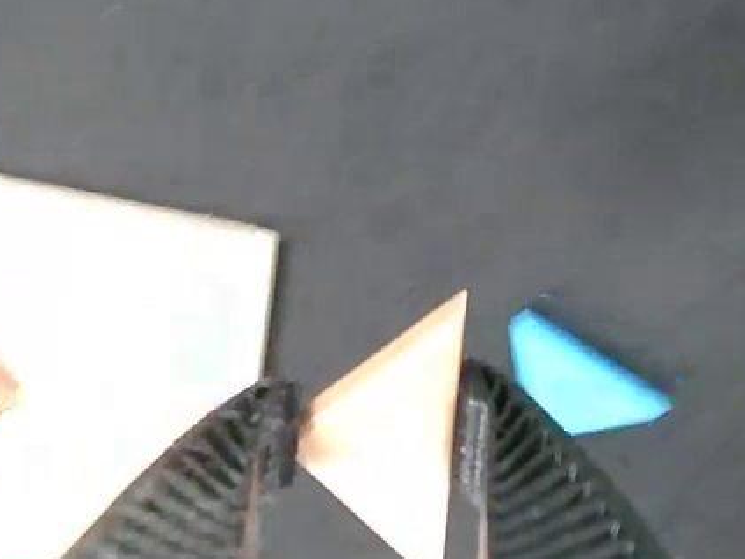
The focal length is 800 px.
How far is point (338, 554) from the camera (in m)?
0.245
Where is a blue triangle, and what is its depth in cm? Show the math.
Location: (584, 378)
Opposite edges: (508, 339), (634, 425)
Span in the image = √((634 - 508)² + (425 - 339)²) = 153 px
Real span ≈ 4.0 cm
Depth = focal length × real span / span in the image = 800 × 4.0 / 153 = 20.9 cm
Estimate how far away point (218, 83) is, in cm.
18.6
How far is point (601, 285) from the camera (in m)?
0.203
